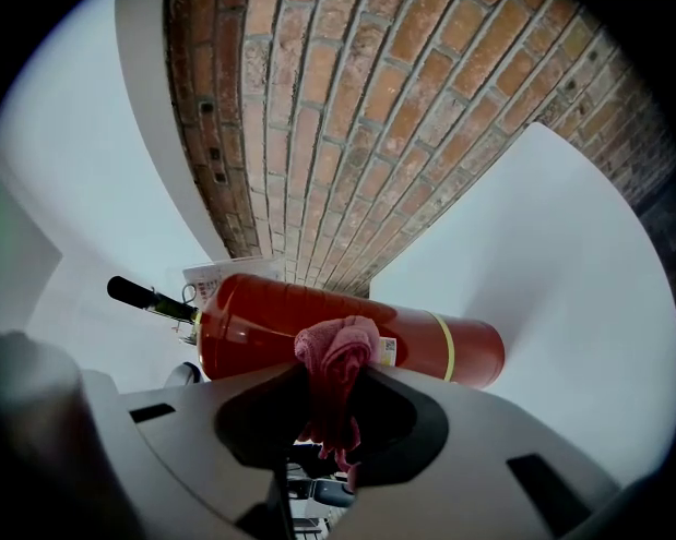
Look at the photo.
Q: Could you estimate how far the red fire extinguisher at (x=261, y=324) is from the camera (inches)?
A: It's roughly 5 in from the lens.
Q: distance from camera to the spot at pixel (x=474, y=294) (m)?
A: Looks like 0.27 m.
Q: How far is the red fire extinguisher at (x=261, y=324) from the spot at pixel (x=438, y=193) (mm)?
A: Straight line: 461 mm.
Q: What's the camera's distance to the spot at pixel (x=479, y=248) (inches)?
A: 11 in.
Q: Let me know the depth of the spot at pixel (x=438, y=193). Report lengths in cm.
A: Close to 36 cm.
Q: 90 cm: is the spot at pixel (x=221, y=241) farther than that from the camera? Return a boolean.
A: false
